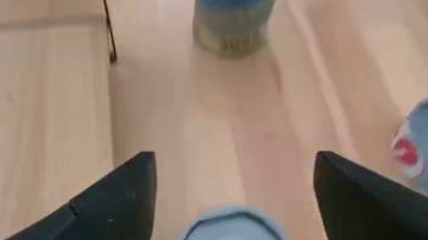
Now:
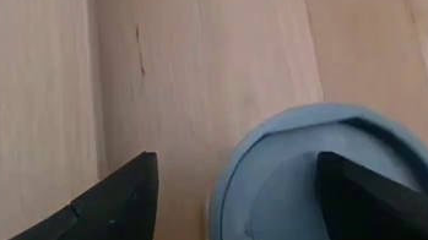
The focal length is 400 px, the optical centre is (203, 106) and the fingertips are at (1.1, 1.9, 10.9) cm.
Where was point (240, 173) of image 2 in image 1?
out of view
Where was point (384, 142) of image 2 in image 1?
[267, 229]
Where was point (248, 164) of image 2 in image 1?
[192, 239]
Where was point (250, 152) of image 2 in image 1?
[193, 231]
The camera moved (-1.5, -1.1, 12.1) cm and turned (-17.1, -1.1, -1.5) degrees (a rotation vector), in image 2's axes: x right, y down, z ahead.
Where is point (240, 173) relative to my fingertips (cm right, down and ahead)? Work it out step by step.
Same point in image 1: out of view, so can't triangulate
Depth by eye: about 10.7 cm
Right of the camera = (x - centre x) * depth / focal length = (240 - 203) * 10.7 / 400 = 1.0 cm
Down from the camera = (y - centre y) * depth / focal length = (173 - 106) * 10.7 / 400 = 1.8 cm
From the fingertips = (right, down, depth) - fingertips = (1.0, 1.8, 10.7) - (1.1, 1.9, 10.9) = (-0.1, -0.1, -0.2) cm
Is that point where the fingertips would close? yes
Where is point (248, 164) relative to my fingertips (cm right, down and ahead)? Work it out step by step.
Same point in image 1: (192, 239)
Lens distortion: small
Without the rotation = (192, 239) rotated by (17.1, 1.1, 1.5) degrees = (198, 115)
Shift in x = 198 - 248 = -50 px
Pixels from centre = 198 - 203 = -5 px
Depth = (focal length * move right - pixels from centre * move ahead) / shift = (400 * (-1.5) - (-5) * 12.1) / (-50) = (-600 - (-60.5)) / (-50) = -539.5 / (-50) = 10.8 cm
Right of the camera = (x - centre x) * depth / focal length = (248 - 203) * 10.8 / 400 = 1.2 cm
Down from the camera = (y - centre y) * depth / focal length = (164 - 106) * 10.8 / 400 = 1.6 cm
From the fingertips = (right, down, depth) - fingertips = (1.2, 1.6, 10.8) - (1.1, 1.9, 10.9) = (0.1, -0.3, -0.1) cm
Is that point where the fingertips would close? yes
